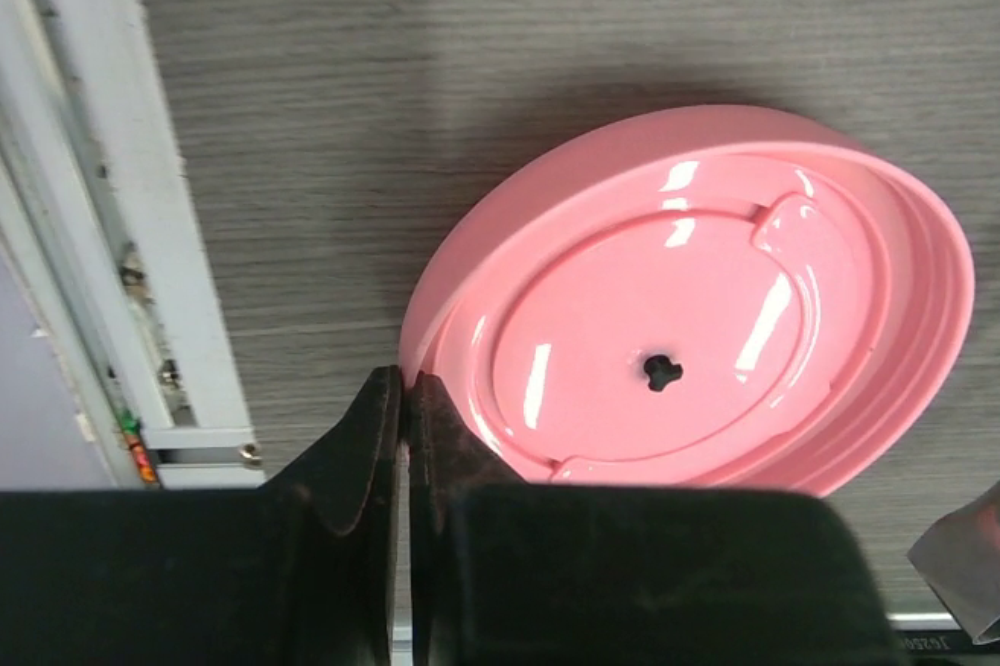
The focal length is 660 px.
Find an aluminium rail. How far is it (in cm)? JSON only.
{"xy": [75, 164], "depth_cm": 16.4}
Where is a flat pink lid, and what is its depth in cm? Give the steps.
Location: (696, 332)
Edge pixels: (419, 281), (971, 311)
Span in the image = √((971 - 419)² + (311 - 281)²) = 553 px
Real span ≈ 11.8 cm
Distance from the camera = focal length × real span / span in the image = 660 × 11.8 / 553 = 14.1 cm
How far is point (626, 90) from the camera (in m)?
0.134
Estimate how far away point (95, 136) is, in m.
0.155
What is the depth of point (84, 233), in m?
0.177
